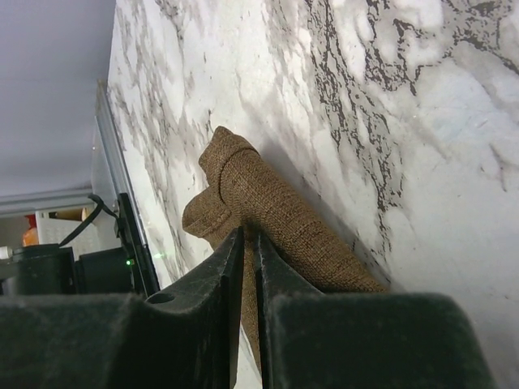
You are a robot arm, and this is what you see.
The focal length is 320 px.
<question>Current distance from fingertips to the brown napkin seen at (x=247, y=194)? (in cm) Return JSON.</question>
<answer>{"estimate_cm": 2.6}</answer>
